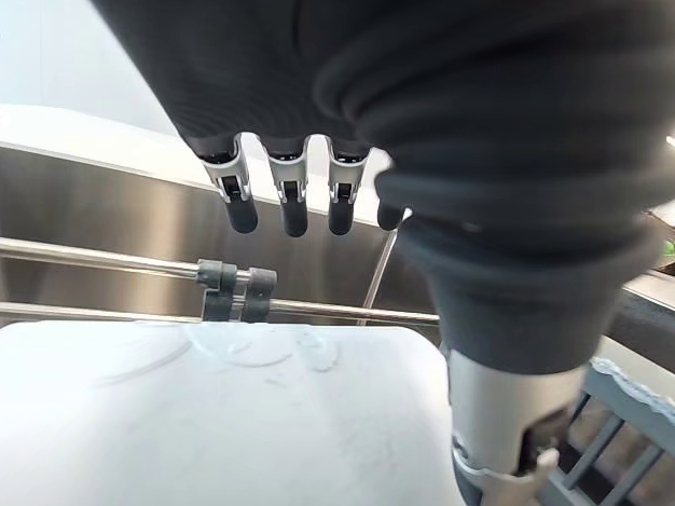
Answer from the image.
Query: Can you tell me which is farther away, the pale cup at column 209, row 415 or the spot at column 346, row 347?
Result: spot at column 346, row 347
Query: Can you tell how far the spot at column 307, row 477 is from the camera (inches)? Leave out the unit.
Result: 4
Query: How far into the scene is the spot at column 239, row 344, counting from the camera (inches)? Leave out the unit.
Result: 5
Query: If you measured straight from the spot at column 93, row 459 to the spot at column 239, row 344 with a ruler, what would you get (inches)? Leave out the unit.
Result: 2
